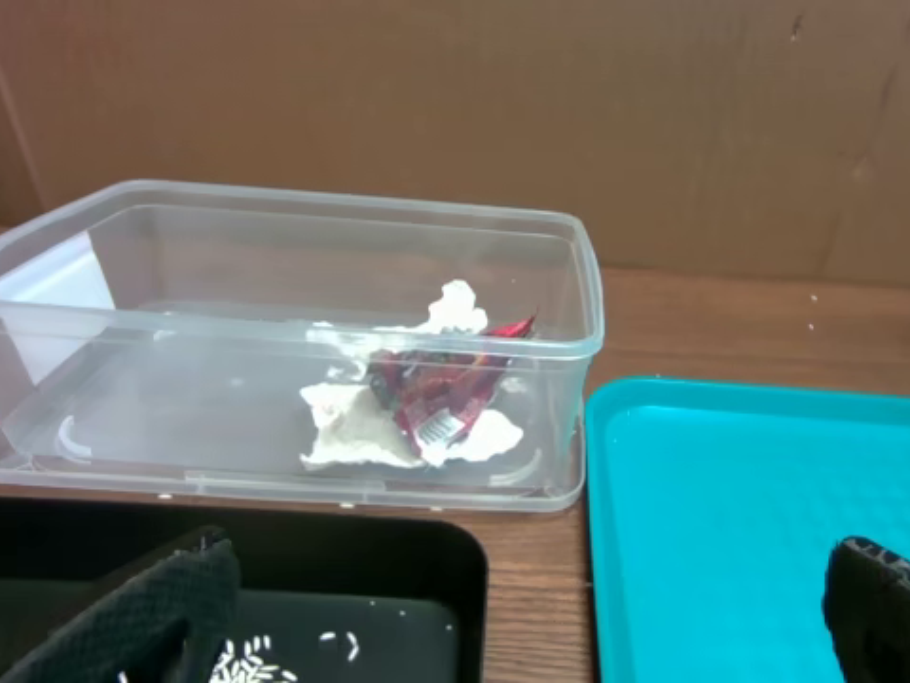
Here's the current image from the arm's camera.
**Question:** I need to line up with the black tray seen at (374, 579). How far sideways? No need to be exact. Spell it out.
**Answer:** Left three inches

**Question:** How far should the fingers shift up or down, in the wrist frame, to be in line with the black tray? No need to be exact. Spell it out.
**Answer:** Down five inches

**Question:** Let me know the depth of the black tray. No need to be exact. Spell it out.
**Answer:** Eleven inches

